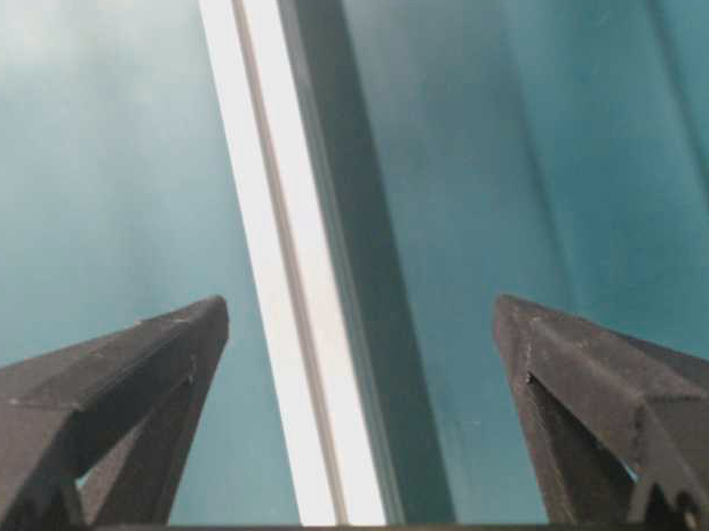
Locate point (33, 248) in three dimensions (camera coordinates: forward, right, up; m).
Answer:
(0.331, -0.143, 0.008)

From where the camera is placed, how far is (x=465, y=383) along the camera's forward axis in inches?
11.93

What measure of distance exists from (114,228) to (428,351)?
148 mm

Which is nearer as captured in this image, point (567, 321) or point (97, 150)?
point (567, 321)

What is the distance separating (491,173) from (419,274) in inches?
2.06

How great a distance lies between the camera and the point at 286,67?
1.013 ft

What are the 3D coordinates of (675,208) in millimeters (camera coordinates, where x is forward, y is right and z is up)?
(299, 129, 23)

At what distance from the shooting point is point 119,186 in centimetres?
33.2

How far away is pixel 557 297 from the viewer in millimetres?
303

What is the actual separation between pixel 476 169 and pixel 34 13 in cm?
21.7

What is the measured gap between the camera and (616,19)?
12.44 inches

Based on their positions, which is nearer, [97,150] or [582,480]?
[582,480]

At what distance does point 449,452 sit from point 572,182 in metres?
0.122

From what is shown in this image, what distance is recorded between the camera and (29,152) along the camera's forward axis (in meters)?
0.338

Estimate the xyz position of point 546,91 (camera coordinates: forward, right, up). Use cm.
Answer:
(31.5, 8.1, 7.3)

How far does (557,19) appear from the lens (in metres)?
0.319

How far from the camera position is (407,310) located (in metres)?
0.310

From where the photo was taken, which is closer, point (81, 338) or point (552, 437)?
point (552, 437)

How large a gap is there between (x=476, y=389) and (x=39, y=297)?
0.194 metres

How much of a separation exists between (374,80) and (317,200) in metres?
0.065

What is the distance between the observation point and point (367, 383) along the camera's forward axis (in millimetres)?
304
